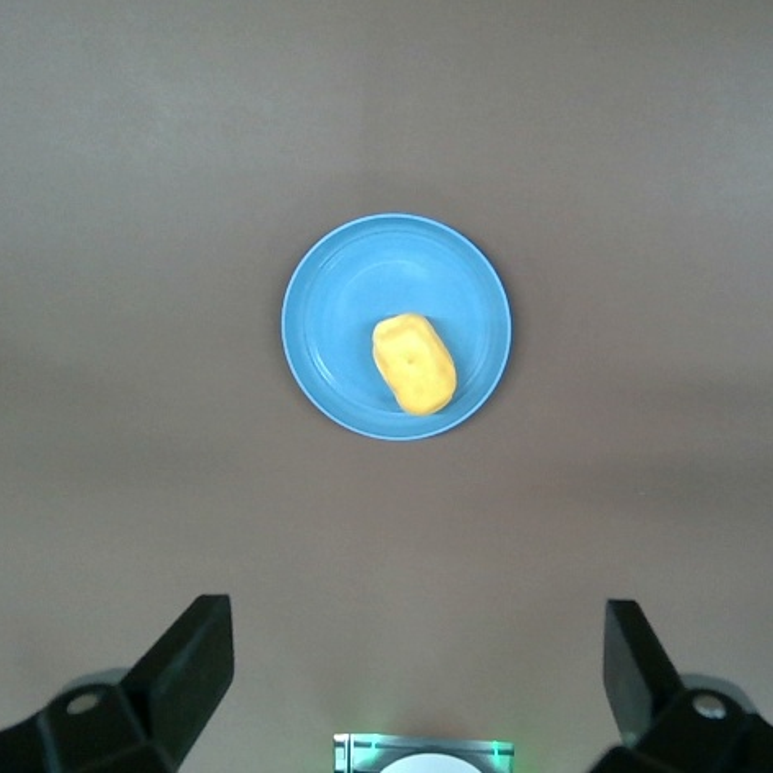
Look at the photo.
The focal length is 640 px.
**Right or left — which way should the gripper go to back away from the yellow potato?**
Right

**To reach the yellow potato, does the gripper need to move down or up in the image?**
Up

**Should the blue plate at (384, 266) go left or right, in this view, to end up in line with the gripper?**
Right

